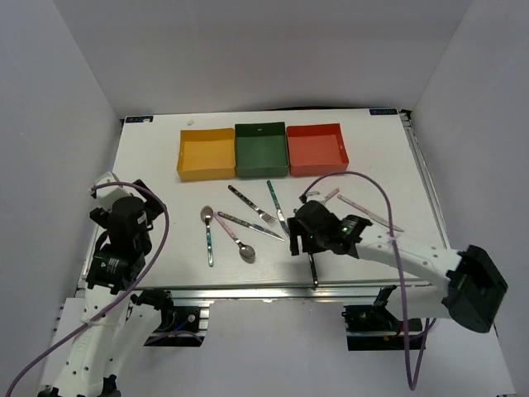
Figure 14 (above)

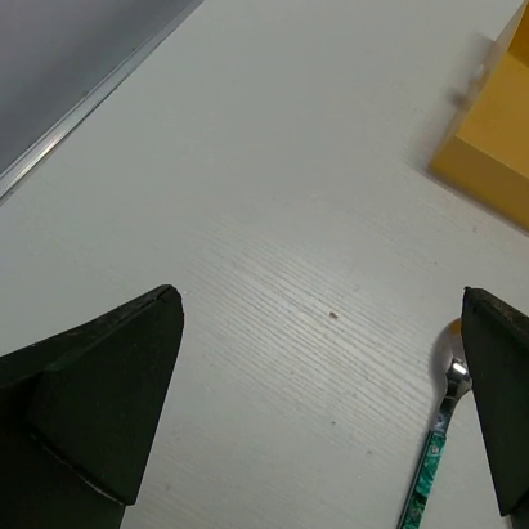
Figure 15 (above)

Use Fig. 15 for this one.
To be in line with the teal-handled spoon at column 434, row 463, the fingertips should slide 3.0 in to the right.
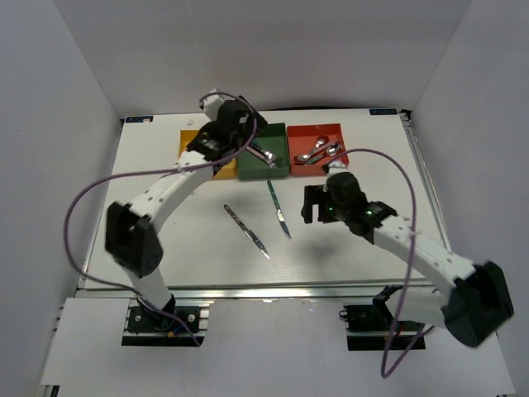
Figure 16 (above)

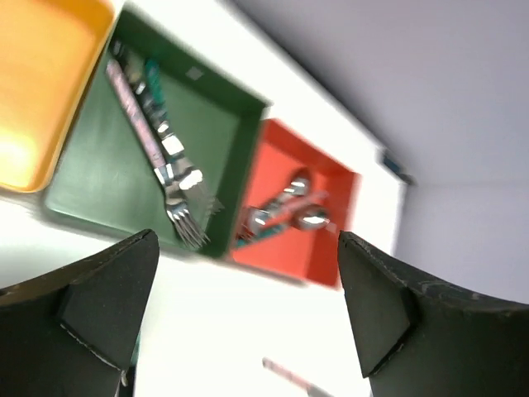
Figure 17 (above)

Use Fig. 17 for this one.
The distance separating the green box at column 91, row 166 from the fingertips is 10.1 in.
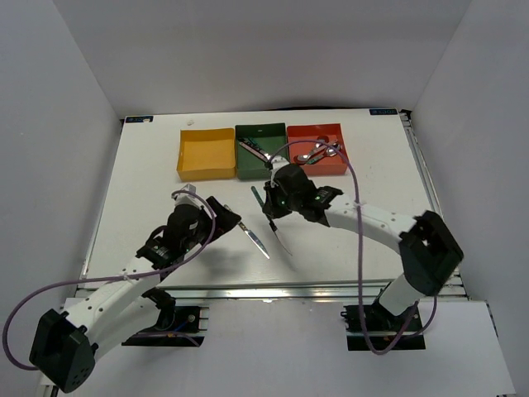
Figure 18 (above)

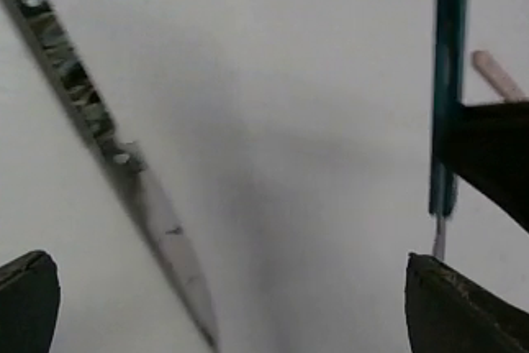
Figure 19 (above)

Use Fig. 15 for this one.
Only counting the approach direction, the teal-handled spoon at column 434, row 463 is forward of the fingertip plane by 1.0 in.
